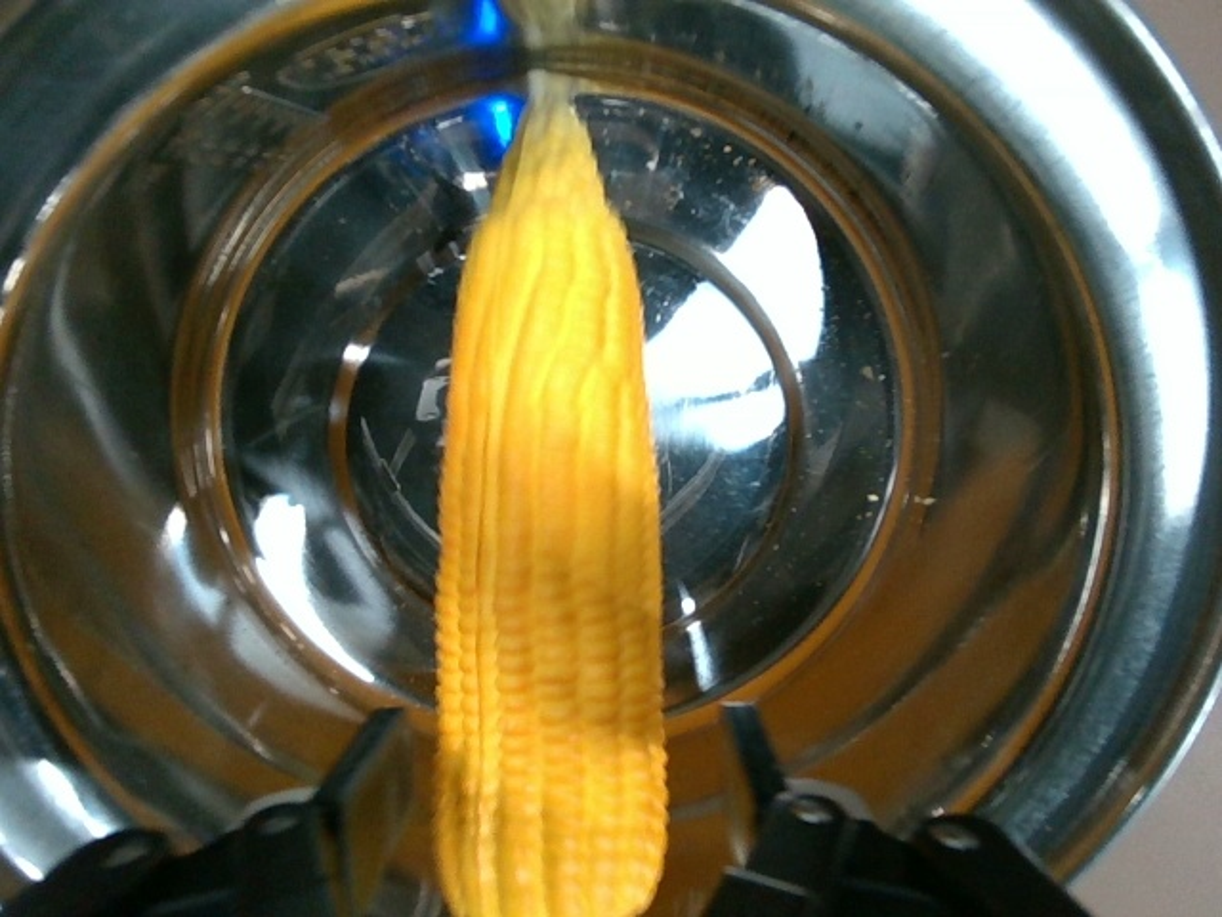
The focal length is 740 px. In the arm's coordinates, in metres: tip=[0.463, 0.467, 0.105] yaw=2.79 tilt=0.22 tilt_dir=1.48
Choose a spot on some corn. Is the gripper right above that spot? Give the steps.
Corn: pixel (548, 826)
Spot straight below the gripper: (566, 728)
Offset right in the picture ~ -0.005 m
Offset up in the picture ~ -0.019 m
Picture right, in the arm's axes = (cos(yaw), sin(yaw)) = (cos(2.79), sin(2.79)) = (-0.939, 0.344)
Picture up, in the arm's axes = (-sin(yaw), cos(yaw)) = (-0.344, -0.939)
Move = offset right * picture right + offset up * picture up = -0.005 * (-0.939, 0.344) + (-0.019) * (-0.344, -0.939) = (0.011, 0.016) m
New position = tip + move = (0.463, 0.467) + (0.011, 0.016) = (0.474, 0.483) m
Distance to move = sqrt(0.011**2 + 0.016**2) = 0.019 m
Lined up (within 0.02 m)? 0.019 < 0.02, so yes
